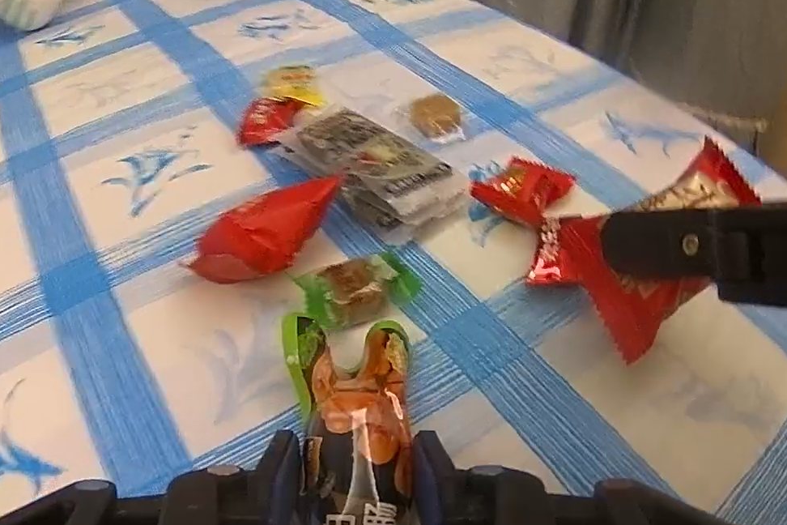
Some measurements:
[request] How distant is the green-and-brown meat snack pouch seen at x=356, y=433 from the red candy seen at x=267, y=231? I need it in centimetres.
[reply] 9.7 cm.
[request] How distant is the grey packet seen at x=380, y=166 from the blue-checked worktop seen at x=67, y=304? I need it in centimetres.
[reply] 13.9 cm.
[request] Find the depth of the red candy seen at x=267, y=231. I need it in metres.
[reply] 0.213 m.
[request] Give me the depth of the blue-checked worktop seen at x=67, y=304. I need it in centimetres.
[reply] 22.1 cm.
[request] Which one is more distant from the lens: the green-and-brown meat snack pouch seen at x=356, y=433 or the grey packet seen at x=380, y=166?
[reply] The grey packet.
